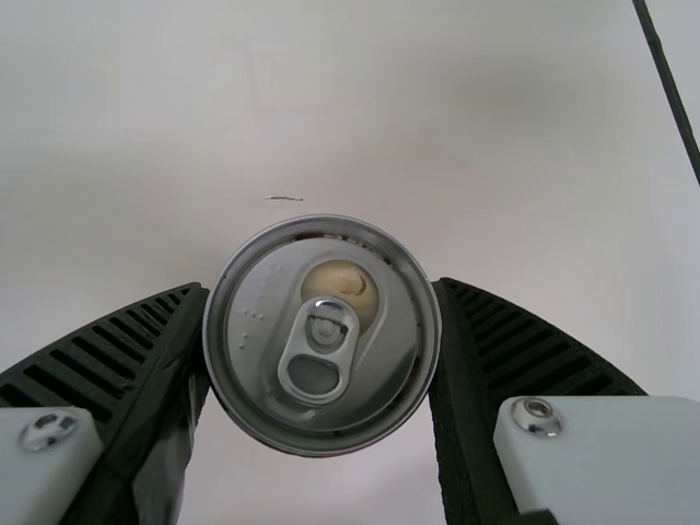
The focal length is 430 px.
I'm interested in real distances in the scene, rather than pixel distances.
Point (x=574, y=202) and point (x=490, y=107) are 109 millimeters apart.
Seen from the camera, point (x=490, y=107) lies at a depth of 361 millimeters.
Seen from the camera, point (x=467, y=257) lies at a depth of 323 millimeters.
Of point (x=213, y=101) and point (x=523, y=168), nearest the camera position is point (x=213, y=101).
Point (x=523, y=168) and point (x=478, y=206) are 59 millimeters apart.
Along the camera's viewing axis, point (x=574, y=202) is 364 millimeters out.
